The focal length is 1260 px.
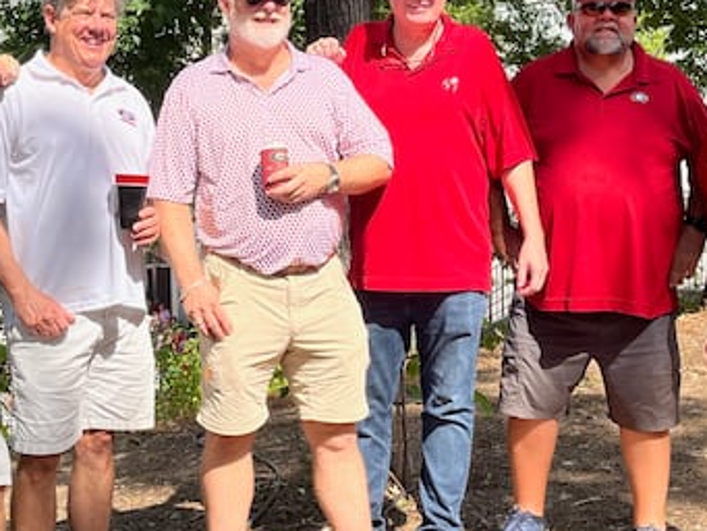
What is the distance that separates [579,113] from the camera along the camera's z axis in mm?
4457

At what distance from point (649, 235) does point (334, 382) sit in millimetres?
1280

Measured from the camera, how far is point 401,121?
4.23m

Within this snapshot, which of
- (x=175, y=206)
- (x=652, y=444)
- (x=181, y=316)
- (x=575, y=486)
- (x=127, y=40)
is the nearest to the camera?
(x=175, y=206)

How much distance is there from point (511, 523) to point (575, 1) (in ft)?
6.51

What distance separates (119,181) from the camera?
3.98 metres

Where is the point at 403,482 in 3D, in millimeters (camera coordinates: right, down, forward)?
(223, 969, 5698)

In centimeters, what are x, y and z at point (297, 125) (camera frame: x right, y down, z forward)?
(-17, -43, 389)

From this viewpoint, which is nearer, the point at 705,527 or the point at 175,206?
the point at 175,206

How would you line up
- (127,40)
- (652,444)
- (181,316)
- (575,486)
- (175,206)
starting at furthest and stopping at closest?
(127,40) > (181,316) > (575,486) > (652,444) > (175,206)

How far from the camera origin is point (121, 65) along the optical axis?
18.1 metres

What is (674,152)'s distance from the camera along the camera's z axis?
14.7ft

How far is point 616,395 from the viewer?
4.63 m

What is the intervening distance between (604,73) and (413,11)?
2.52 ft

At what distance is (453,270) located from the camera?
424 cm

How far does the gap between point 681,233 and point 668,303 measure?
26 centimetres

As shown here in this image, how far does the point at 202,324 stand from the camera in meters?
3.83

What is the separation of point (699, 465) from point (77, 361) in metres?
3.51

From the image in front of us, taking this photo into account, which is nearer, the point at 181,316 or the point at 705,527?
the point at 705,527

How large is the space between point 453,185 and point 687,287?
384 inches

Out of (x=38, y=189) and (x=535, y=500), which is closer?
(x=38, y=189)

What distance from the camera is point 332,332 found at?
13.0 ft

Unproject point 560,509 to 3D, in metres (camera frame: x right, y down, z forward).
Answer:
(0.91, 1.07, 5.60)
